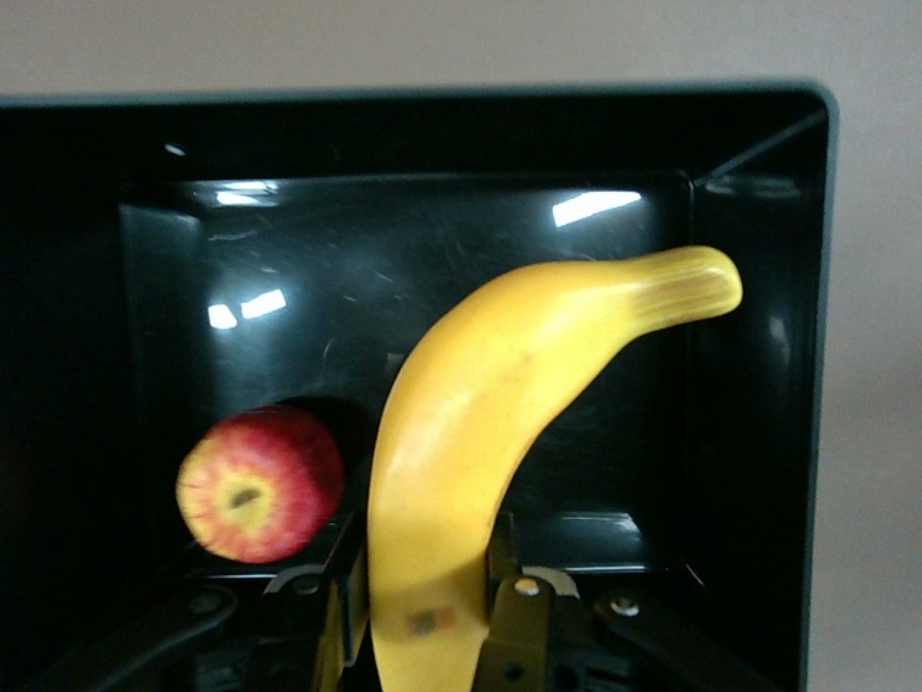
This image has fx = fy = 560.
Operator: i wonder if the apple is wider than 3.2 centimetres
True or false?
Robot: True.
